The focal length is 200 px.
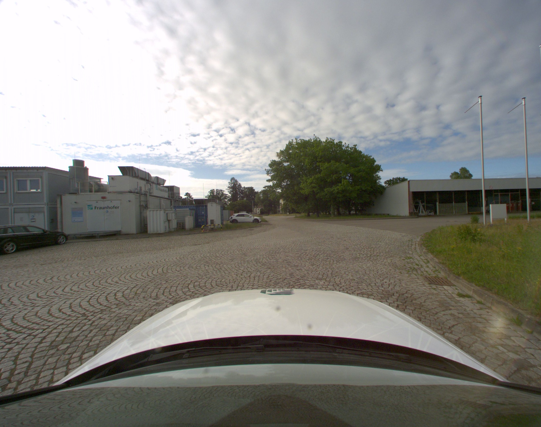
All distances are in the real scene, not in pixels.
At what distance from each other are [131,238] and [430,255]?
1794 centimetres

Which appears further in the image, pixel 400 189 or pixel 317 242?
pixel 400 189

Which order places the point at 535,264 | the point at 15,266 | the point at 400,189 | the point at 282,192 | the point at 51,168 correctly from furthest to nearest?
the point at 282,192
the point at 400,189
the point at 51,168
the point at 15,266
the point at 535,264

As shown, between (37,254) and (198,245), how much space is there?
24.9 ft

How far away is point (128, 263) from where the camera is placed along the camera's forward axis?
6569 mm

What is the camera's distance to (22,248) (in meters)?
10.7

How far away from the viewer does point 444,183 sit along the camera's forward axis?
3158cm

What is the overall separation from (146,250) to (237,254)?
5.88 metres

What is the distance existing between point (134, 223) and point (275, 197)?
107 feet

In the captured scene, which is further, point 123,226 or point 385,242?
point 123,226

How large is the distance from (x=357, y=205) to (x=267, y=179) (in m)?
19.7

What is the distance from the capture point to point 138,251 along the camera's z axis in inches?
397

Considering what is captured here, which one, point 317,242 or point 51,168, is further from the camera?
point 51,168

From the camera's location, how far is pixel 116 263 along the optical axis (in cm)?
678

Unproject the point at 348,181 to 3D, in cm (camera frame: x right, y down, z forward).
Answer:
(1314, -543, 3587)

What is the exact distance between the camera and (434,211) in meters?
33.8

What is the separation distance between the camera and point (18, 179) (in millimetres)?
16131

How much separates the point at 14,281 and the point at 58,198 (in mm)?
16122

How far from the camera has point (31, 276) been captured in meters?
5.63

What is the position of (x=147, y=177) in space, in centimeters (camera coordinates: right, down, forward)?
(-1316, -353, 2106)

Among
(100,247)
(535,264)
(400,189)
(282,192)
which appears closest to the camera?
(535,264)

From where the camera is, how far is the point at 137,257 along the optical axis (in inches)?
315

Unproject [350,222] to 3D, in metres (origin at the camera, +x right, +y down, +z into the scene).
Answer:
(9.46, 1.22, 25.12)
